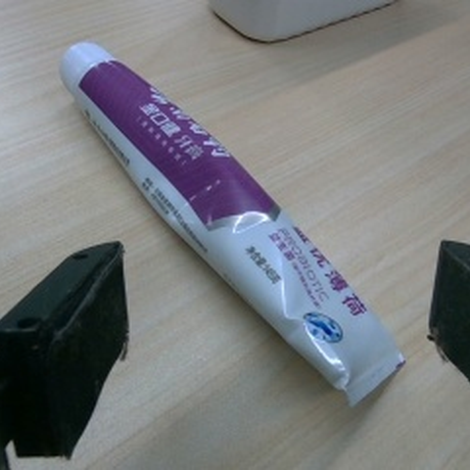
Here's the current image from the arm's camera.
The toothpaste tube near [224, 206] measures 3.3 cm across.
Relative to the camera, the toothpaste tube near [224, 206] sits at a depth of 15.3 cm.
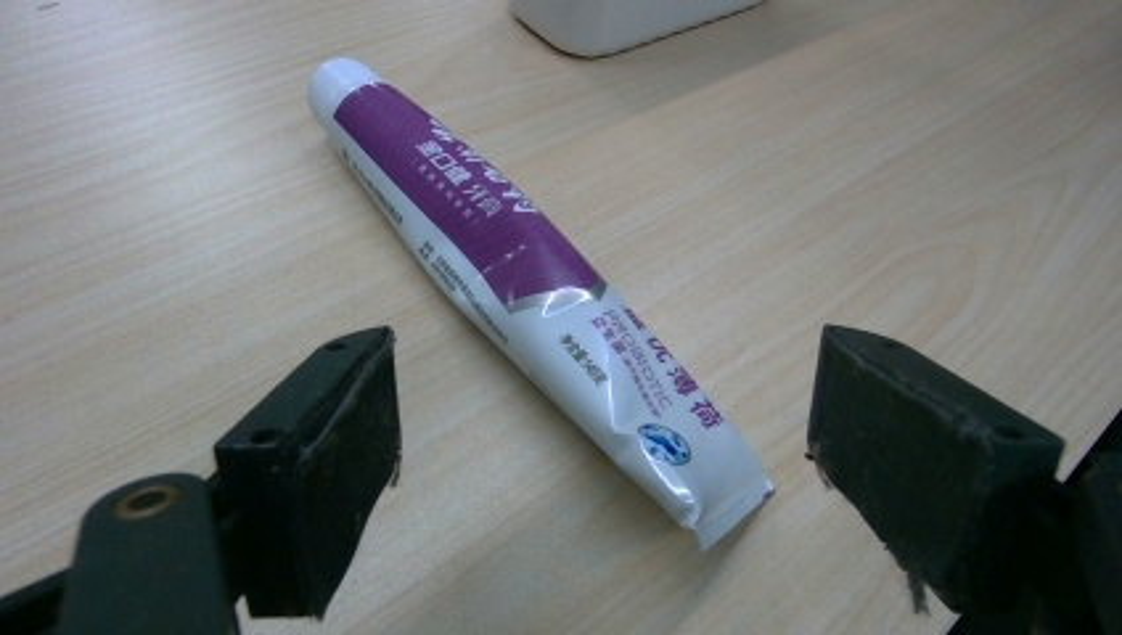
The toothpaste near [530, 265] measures 3.3 cm across.
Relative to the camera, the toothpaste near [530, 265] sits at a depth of 15.4 cm.
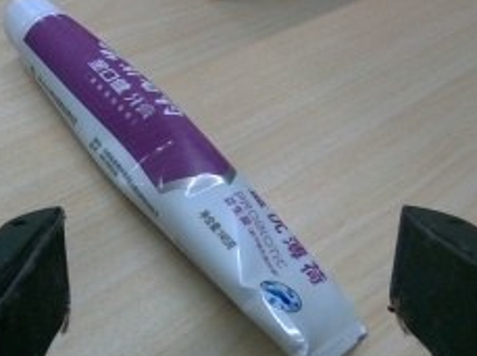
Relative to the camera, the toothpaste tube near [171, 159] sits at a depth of 15.6 cm.
